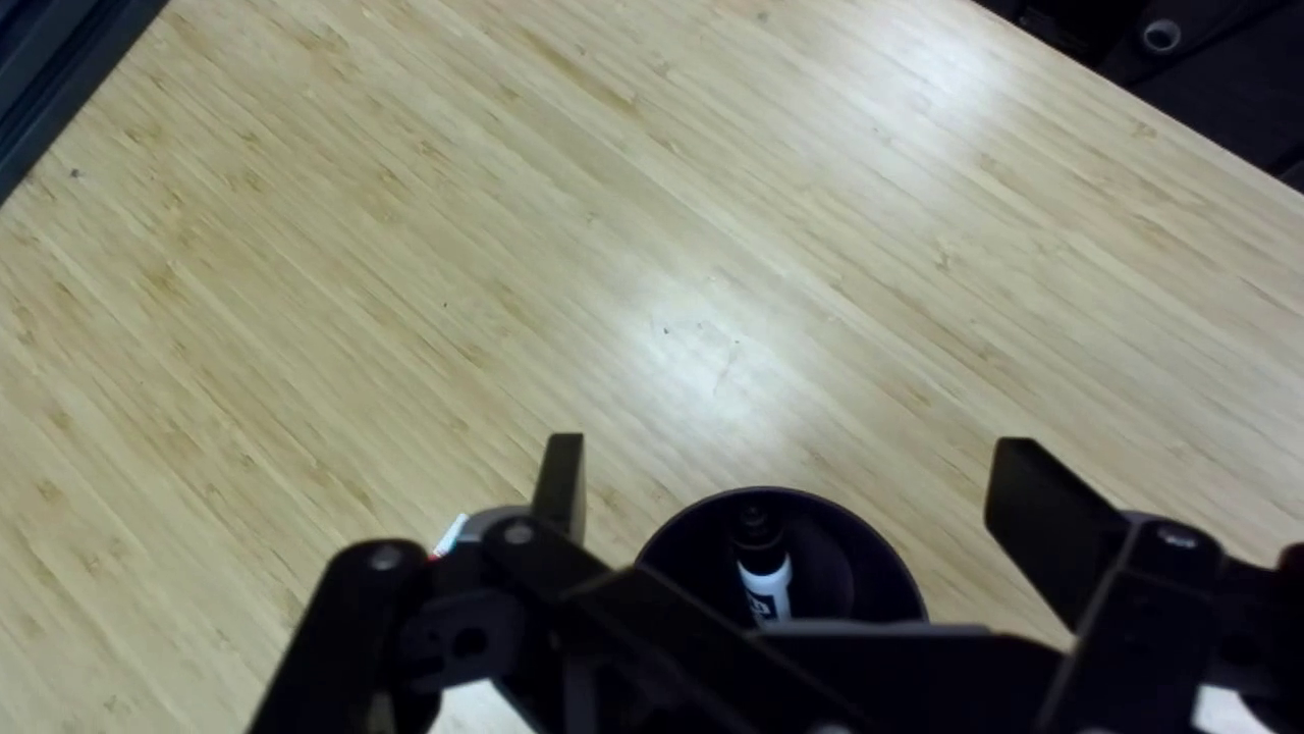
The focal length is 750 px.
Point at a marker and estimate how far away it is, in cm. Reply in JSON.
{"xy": [758, 531], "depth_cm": 22.6}
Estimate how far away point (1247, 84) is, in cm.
69.5
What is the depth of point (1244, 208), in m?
0.314
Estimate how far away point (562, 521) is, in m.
0.123
